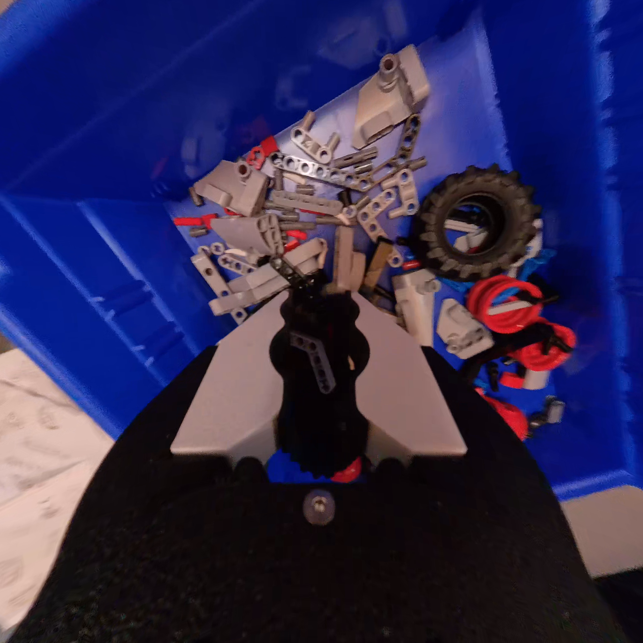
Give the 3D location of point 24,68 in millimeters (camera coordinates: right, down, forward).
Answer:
(-64, -54, 58)

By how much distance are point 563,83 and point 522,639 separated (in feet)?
0.539

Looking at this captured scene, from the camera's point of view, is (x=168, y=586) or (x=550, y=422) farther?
(x=550, y=422)

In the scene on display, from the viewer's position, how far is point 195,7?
0.208ft

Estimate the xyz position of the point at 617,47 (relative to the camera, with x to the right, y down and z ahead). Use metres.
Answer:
(0.095, -0.088, 0.086)

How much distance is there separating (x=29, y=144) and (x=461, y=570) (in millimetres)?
141

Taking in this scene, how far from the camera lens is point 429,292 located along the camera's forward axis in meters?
0.166

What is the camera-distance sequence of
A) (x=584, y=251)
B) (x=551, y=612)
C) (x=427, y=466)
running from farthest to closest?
(x=584, y=251)
(x=427, y=466)
(x=551, y=612)

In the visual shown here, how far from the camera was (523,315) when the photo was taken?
158mm

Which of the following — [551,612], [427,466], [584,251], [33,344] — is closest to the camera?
[551,612]

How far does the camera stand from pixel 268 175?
0.152m

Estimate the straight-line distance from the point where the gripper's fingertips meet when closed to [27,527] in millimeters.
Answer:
248

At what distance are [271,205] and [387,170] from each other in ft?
0.220

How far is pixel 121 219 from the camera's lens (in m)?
0.126

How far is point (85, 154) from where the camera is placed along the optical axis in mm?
90

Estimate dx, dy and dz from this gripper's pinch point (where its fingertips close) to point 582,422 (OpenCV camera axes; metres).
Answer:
(0.182, 0.085, 0.036)

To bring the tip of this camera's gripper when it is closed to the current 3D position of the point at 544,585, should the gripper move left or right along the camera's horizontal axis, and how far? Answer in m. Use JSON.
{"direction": "right", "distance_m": 0.034}

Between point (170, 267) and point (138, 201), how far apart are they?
0.036 m

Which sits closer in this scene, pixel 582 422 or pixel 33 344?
pixel 33 344

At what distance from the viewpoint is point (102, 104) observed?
76 mm

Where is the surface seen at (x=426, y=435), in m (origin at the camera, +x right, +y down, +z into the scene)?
(0.026, 0.028, 0.067)

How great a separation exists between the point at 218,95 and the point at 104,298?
87mm

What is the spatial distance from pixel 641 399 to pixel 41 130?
0.266 m

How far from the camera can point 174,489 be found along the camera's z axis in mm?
56

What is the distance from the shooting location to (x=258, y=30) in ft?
0.254

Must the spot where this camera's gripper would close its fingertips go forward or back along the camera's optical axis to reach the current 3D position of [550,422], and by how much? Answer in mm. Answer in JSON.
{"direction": "forward", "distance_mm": 53}

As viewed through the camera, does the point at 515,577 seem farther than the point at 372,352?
No
